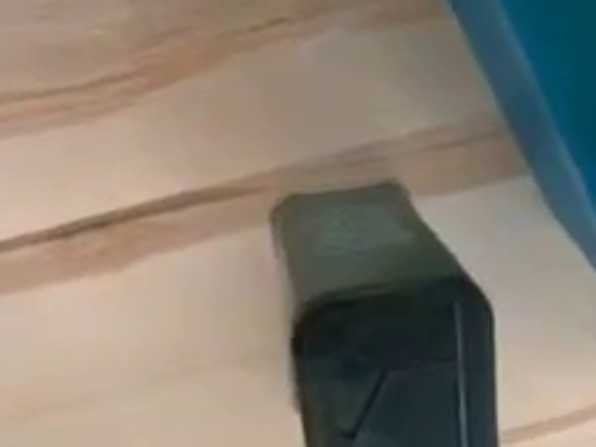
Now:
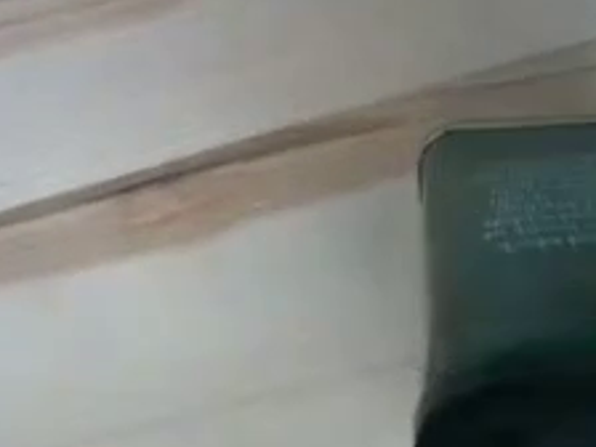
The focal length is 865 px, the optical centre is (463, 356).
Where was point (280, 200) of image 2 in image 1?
[180, 240]
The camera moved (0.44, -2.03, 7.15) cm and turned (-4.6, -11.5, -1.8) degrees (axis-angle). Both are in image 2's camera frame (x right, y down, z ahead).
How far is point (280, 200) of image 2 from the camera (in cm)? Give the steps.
Match in image 1: (180, 240)
Lens distortion: small
Without the rotation = (180, 240) rotated by (4.6, 11.5, 1.8) degrees = (365, 169)
Disparity in x = 365 - 280 = 85 px
Pixels from centre = 365 - 463 = -98 px
Depth = (focal length · move right - pixels from centre · move ahead) / disparity = (865 · 0.44 - (-98) · 7.15) / 85 = (380.6 - (-700.7)) / 85 = 1081.3 / 85 = 12.7 cm
